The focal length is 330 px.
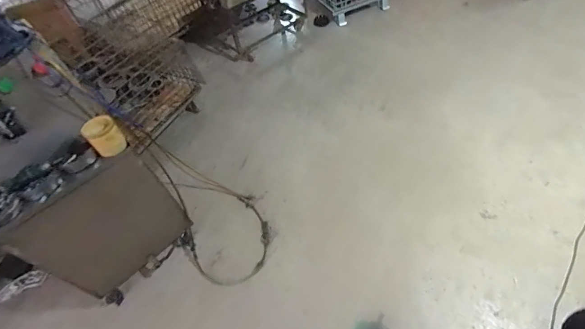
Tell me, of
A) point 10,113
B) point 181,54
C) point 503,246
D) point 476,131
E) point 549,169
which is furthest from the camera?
point 181,54

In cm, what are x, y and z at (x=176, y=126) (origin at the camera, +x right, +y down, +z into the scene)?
(-77.3, -26.0, 232.0)

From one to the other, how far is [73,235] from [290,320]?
3.214 ft

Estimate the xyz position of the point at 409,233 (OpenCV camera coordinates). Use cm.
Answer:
(59.8, 35.1, 164.4)

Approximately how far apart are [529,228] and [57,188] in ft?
6.560

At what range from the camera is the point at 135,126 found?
2104 millimetres

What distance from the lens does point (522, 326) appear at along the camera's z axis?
4.229 feet

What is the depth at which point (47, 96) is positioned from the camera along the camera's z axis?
1.298 metres

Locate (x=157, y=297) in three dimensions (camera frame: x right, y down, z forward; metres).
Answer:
(-0.661, 0.656, 1.700)

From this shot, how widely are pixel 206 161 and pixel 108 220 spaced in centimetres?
82.5

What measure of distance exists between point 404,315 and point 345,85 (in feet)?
5.089

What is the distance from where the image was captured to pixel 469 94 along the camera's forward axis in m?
1.956

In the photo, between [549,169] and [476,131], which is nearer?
[549,169]

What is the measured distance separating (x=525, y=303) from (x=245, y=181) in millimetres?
1490

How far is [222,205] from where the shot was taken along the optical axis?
6.184ft

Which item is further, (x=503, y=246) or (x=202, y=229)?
(x=202, y=229)

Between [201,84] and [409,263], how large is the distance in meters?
1.796

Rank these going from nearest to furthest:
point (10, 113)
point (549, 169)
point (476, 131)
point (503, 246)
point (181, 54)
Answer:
point (10, 113) < point (503, 246) < point (549, 169) < point (476, 131) < point (181, 54)

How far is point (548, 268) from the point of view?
1.416m

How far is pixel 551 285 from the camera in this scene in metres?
1.373

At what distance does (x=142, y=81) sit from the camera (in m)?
2.167

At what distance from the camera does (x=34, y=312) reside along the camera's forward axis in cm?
171.0

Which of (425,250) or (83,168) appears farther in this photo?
(425,250)
